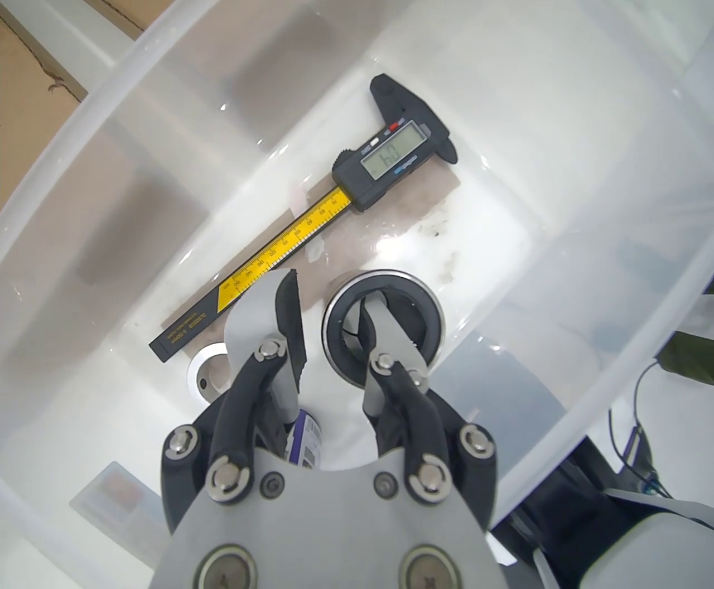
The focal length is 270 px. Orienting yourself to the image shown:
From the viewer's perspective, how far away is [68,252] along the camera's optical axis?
0.107m

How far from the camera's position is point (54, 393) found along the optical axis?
0.181m

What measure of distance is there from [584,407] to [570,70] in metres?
0.232

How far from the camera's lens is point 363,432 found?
0.610 feet

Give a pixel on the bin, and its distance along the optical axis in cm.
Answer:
(99,127), 8.1 cm

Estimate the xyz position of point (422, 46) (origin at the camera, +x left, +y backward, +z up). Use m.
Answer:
(-0.058, -0.171, 0.170)

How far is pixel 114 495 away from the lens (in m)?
0.117

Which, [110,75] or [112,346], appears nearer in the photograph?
[110,75]

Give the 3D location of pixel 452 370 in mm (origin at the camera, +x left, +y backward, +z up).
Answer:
(-75, -173, -47)

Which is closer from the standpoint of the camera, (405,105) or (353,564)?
(353,564)

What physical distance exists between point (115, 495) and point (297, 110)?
23.1 cm

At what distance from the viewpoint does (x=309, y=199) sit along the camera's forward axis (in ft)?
0.571

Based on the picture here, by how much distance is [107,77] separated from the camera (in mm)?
77

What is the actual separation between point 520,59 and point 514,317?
180mm

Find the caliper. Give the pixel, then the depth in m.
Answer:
[334, 207], 0.165 m

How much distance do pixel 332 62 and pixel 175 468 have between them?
0.205m

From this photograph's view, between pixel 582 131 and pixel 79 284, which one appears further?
pixel 582 131

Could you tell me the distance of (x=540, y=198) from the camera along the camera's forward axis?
0.176 meters

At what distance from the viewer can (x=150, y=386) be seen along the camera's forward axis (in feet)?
0.599
